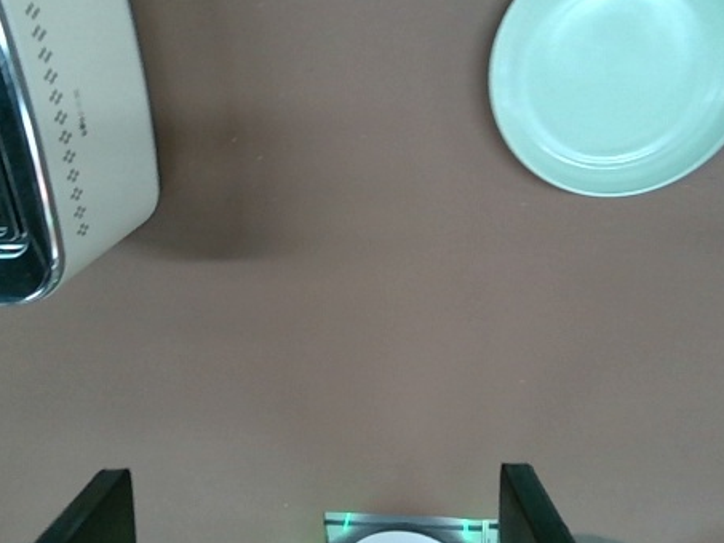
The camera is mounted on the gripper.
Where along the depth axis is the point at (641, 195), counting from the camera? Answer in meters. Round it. 0.52 m
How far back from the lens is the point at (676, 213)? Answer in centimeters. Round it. 53 cm
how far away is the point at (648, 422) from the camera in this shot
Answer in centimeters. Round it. 62 cm
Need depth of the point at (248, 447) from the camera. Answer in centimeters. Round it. 69 cm
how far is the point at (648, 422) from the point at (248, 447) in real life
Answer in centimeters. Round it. 42 cm
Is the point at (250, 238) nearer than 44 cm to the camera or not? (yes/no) no
